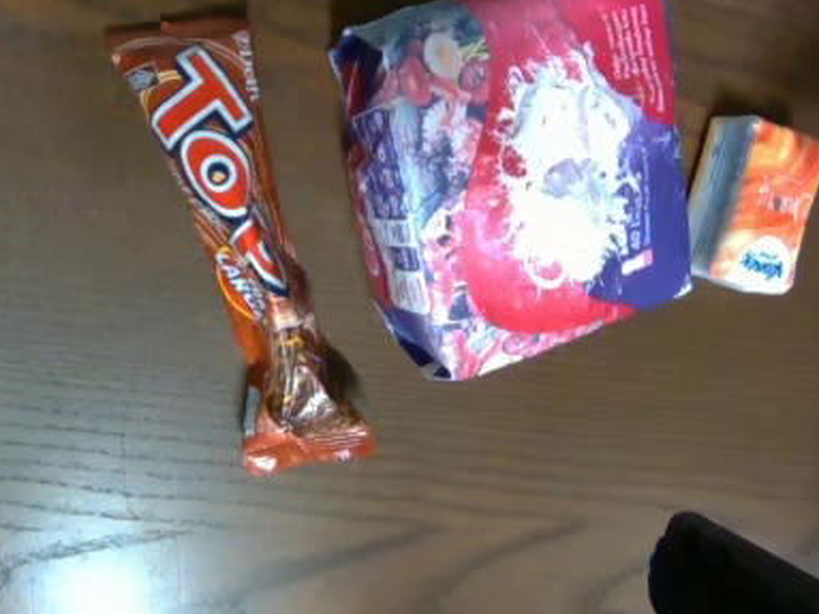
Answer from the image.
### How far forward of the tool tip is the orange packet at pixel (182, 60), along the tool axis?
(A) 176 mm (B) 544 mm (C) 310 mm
A

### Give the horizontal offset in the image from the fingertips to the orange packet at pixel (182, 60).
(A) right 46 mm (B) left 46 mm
B

